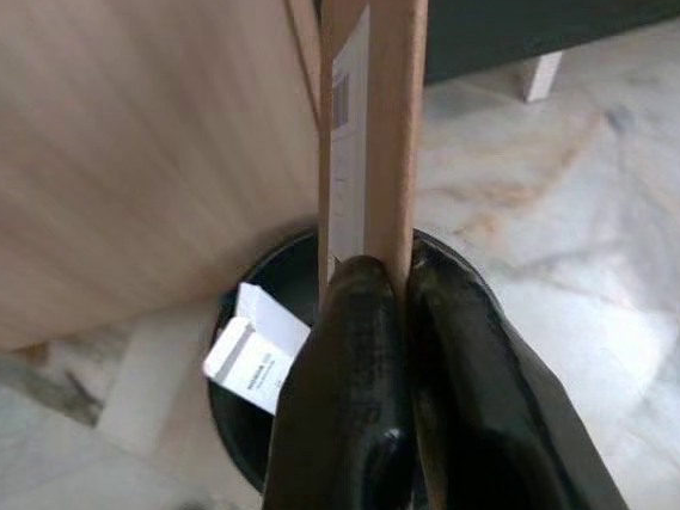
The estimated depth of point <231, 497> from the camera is 681mm.
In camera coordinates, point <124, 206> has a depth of 442mm.
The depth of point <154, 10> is 271mm.
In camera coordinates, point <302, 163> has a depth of 455mm.
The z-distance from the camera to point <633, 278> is 734mm.
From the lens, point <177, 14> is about 278mm away.
